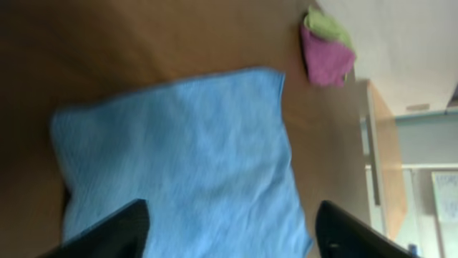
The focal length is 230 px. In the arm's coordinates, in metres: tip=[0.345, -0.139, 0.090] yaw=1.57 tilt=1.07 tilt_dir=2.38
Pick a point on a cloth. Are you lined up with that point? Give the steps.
Cloth: at (180, 145)
Going straight down, the gripper lands at: (111, 199)
Error right in the image ≈ 0.055 m
Error up in the image ≈ 0.044 m
Image right, in the arm's axes = (cos(yaw), sin(yaw)) = (cos(1.57), sin(1.57)) = (0.001, 1.000)
Image up, in the arm's axes = (-sin(yaw), cos(yaw)) = (-1.000, 0.001)
Move = error right × image right + error up × image up = 0.055 × (0.001, 1.000) + 0.044 × (-1.000, 0.001) = (-0.044, 0.055) m
Goal = tip + move = (0.345, -0.139) + (-0.044, 0.055) = (0.301, -0.084) m
Distance to move = √((-0.044)² + 0.055²) = 0.070 m
Lined up (within 0.02 m)? 0.070 ≥ 0.02, so no
